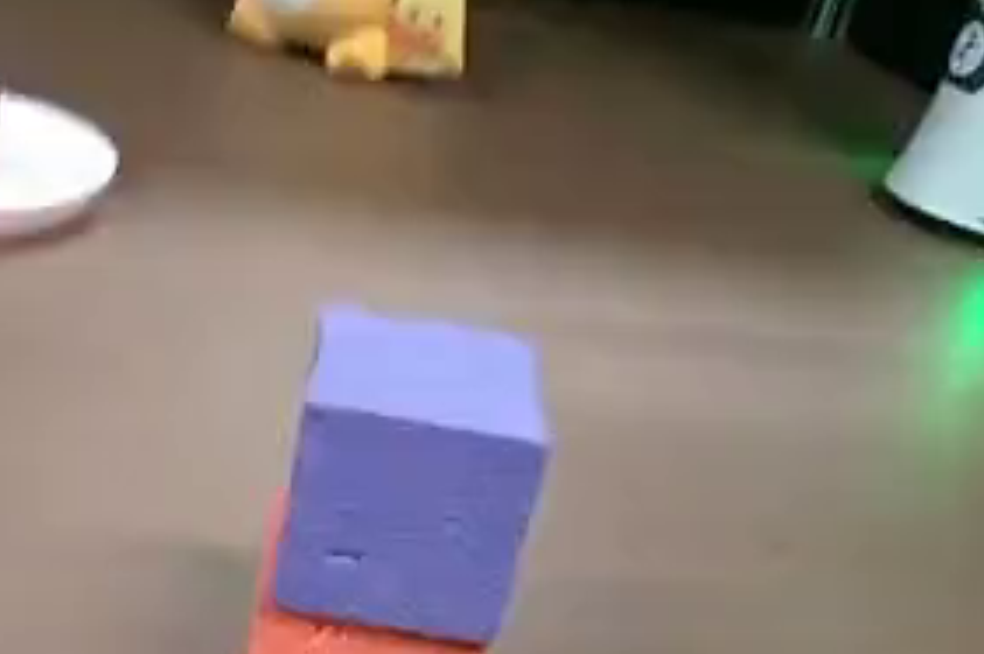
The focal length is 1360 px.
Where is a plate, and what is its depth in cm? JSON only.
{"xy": [57, 162], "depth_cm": 72.6}
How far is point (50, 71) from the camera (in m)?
0.92
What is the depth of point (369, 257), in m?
0.73
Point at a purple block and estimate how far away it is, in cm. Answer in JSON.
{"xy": [421, 456], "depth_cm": 32.7}
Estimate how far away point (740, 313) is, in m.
0.76
